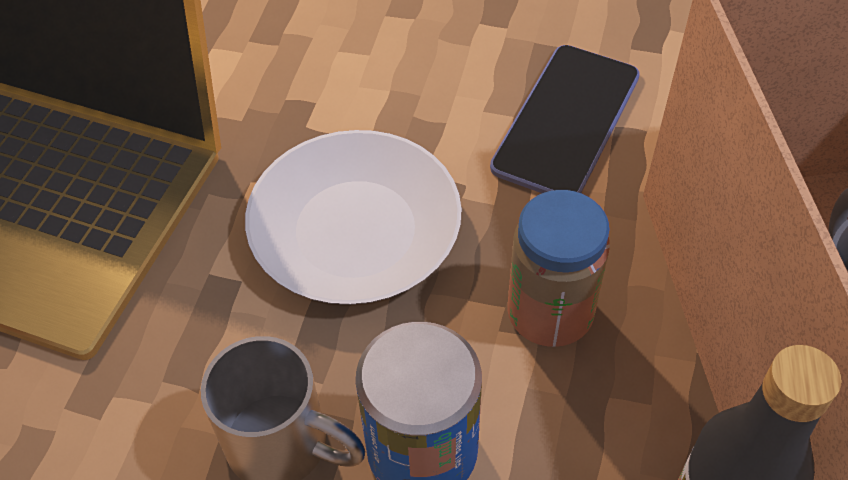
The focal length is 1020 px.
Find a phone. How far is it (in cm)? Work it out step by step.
Location: (565, 121)
Endpoints: (525, 101), (606, 142)
Span in the image = √((606 - 525)² + (142 - 101)²) = 91 px
Actual span ≈ 7.7 cm
Depth = focal length × actual span / span in the image = 1020 × 7.7 / 91 = 86.3 cm
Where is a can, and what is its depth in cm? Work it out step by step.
Location: (420, 403)
Endpoints: (358, 401), (480, 401)
Span in the image = 480 - 358 = 122 px
Actual span ≈ 7.0 cm
Depth = focal length × actual span / span in the image = 1020 × 7.0 / 122 = 58.5 cm
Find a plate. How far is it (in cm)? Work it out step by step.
Location: (353, 216)
Endpoints: (245, 217), (460, 217)
Span in the image = 460 - 245 = 215 px
Actual span ≈ 16.2 cm
Depth = focal length × actual span / span in the image = 1020 × 16.2 / 215 = 76.9 cm
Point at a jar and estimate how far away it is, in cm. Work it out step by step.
Location: (557, 267)
Endpoints: (512, 259), (602, 277)
Span in the image = √((602 - 512)² + (277 - 259)²) = 92 px
Actual span ≈ 6.0 cm
Depth = focal length × actual span / span in the image = 1020 × 6.0 / 92 = 66.5 cm
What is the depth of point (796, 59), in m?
0.693
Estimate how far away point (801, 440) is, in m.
0.478
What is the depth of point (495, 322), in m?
0.740
